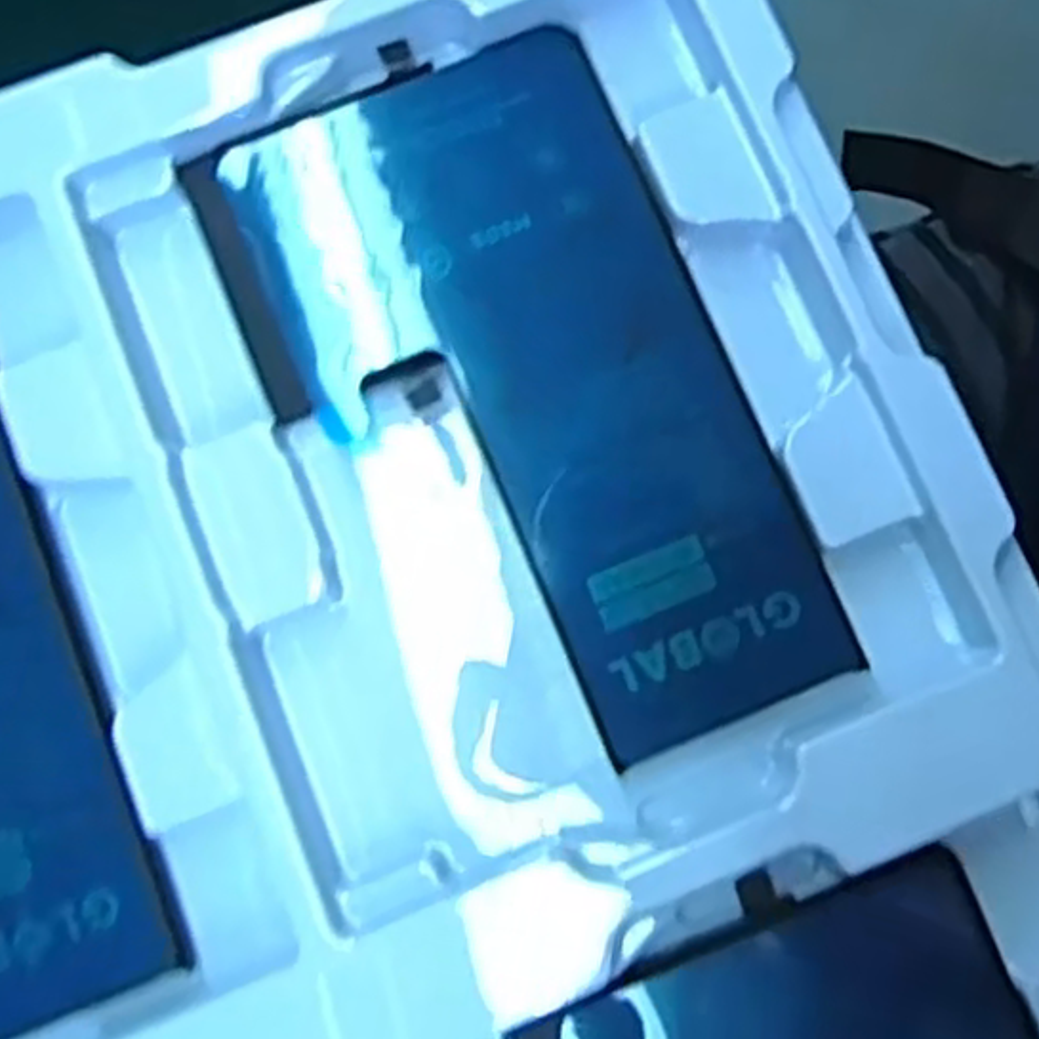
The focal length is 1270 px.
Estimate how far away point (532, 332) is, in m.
0.188
